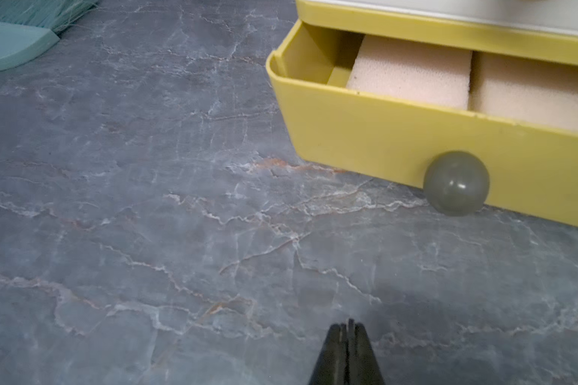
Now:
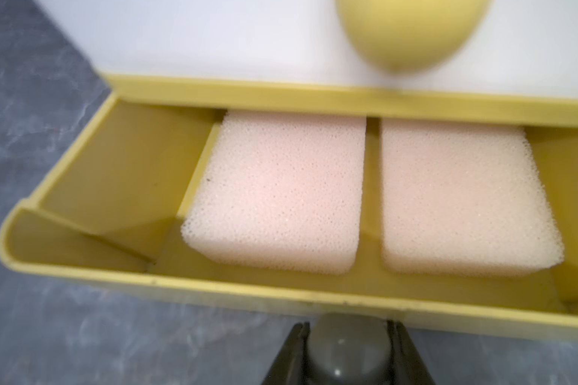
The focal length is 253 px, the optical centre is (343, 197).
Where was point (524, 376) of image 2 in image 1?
[570, 297]
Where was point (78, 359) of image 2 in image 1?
[233, 205]
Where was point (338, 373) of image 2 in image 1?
moved
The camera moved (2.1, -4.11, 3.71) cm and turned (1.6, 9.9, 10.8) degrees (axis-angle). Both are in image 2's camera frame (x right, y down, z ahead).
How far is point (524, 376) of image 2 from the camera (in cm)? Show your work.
In image 1: (570, 297)
Lens distortion: small, but non-square pixels can throw off triangulation
Estimated depth ≈ 10.9 cm
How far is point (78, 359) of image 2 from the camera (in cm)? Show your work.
In image 1: (233, 205)
Lens distortion: small, but non-square pixels can throw off triangulation
Estimated depth ≈ 10.9 cm
